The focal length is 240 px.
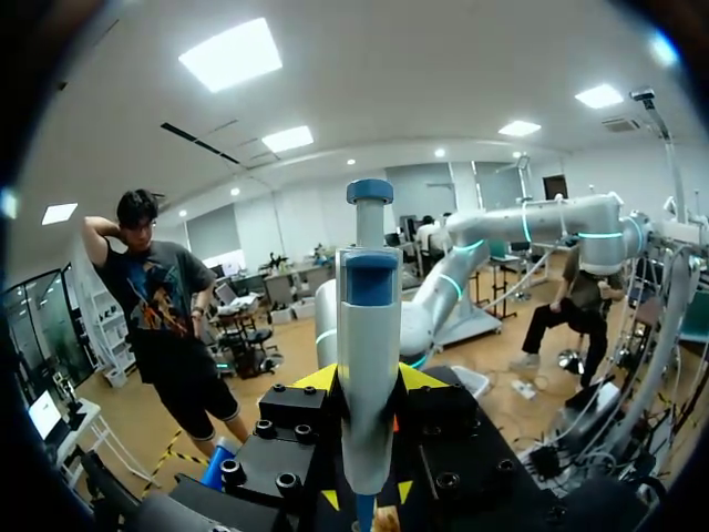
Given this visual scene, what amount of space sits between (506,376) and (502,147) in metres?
4.620

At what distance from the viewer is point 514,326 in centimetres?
222.4

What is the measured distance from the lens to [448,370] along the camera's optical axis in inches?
30.26

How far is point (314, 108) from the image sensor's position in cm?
195.3

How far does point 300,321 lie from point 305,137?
273.1 cm

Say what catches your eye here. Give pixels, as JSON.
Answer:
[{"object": "pipette", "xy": [367, 315]}]

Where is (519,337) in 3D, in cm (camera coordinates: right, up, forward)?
(157.5, -61.6, 199.8)

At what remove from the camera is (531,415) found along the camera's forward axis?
106.7cm

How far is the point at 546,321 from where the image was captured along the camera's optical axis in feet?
4.548

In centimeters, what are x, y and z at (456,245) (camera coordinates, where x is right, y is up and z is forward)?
(26.5, 9.3, 64.4)

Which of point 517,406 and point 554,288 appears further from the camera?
point 554,288

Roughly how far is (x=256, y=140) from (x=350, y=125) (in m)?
1.232

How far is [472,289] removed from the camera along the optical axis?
3546mm

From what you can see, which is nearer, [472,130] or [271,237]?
[472,130]

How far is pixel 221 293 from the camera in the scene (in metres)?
2.223

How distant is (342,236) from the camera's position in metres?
5.212

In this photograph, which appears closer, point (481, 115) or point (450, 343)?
point (450, 343)

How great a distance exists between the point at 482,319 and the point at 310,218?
4113 millimetres
